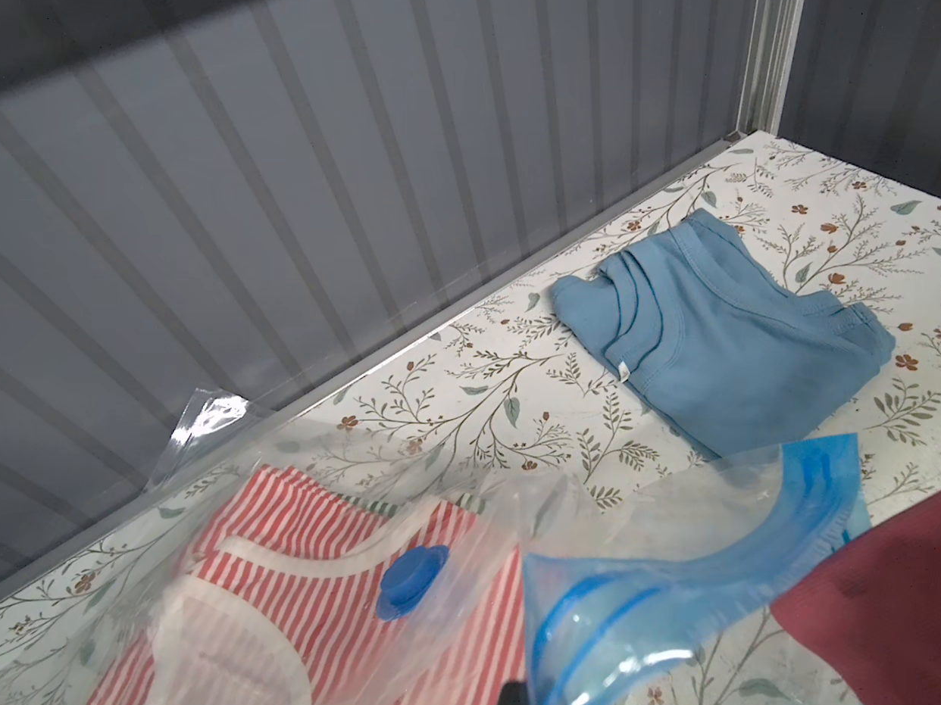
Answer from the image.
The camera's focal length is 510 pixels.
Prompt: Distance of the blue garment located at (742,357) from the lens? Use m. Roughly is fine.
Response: 0.42

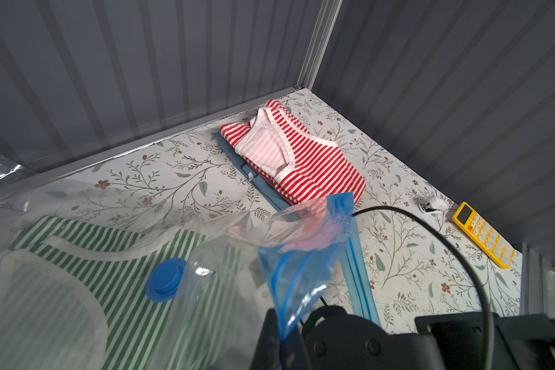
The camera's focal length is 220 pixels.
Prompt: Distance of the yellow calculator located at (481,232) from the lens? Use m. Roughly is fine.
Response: 0.50

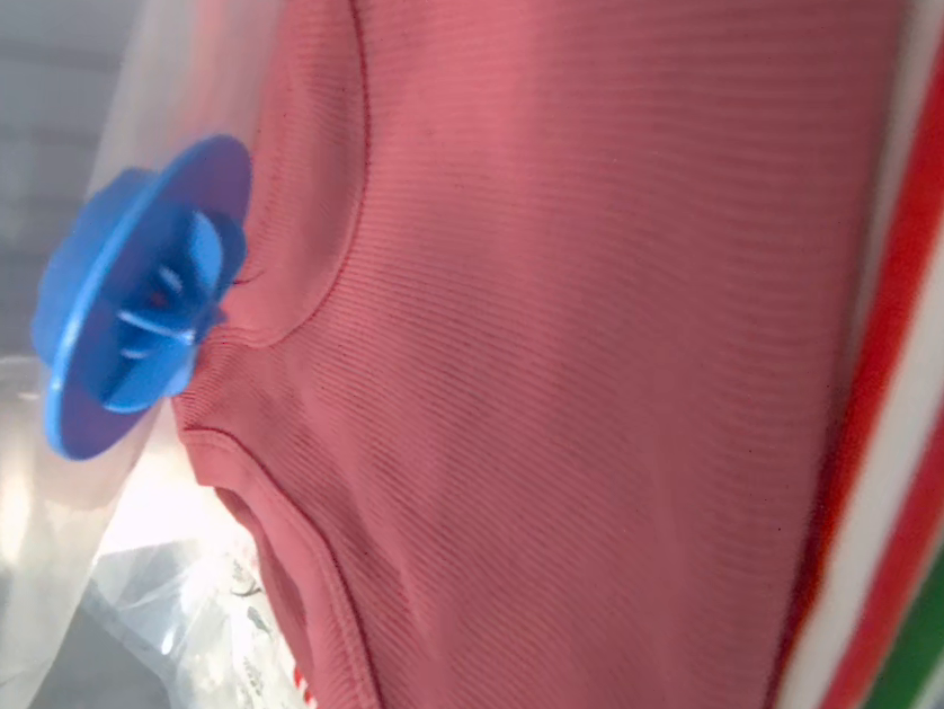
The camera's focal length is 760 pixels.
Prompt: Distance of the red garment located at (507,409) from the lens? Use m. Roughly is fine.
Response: 0.12

